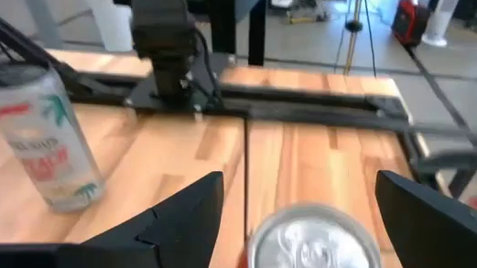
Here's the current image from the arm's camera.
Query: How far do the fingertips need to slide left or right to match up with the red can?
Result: 4 millimeters right
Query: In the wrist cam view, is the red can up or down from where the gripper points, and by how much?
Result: 33 millimeters down
